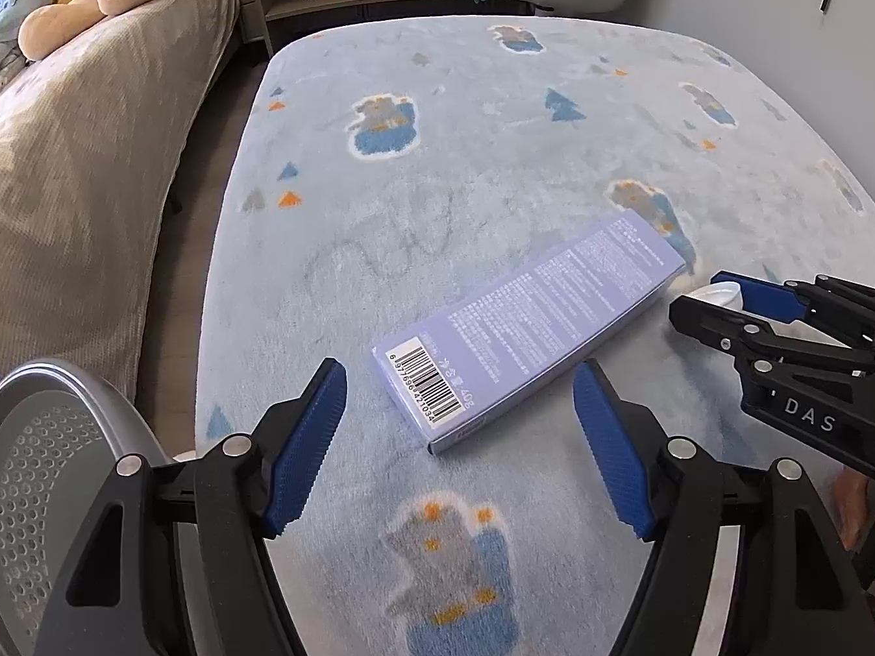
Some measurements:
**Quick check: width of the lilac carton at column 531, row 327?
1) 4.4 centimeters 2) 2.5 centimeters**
1)

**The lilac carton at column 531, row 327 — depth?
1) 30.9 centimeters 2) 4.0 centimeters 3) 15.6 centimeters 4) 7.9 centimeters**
3)

